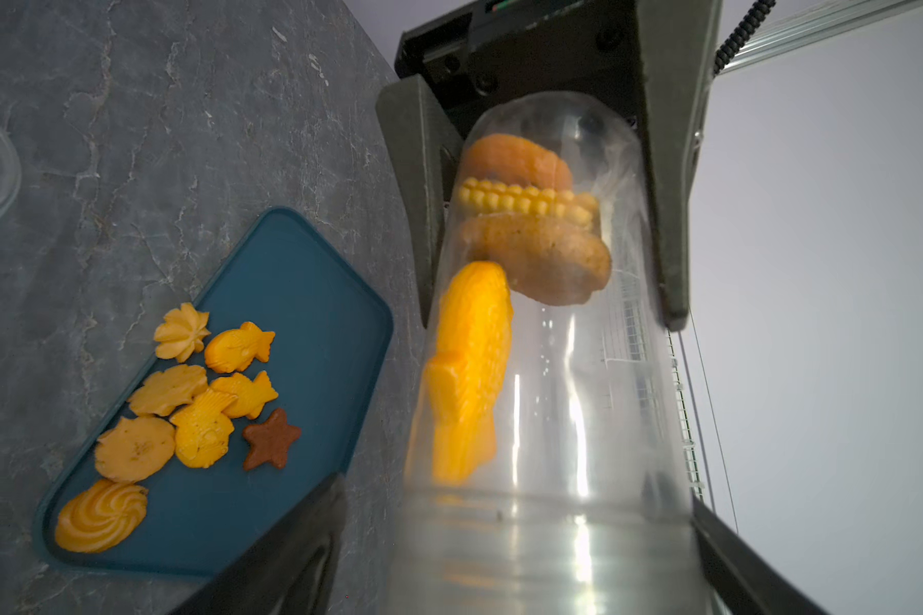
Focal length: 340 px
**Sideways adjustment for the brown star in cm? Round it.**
left by 21

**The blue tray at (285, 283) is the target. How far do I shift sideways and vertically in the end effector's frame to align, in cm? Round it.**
left by 23, down by 7

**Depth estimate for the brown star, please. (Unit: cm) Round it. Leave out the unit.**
32

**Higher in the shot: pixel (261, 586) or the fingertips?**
the fingertips

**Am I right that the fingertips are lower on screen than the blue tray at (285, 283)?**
yes

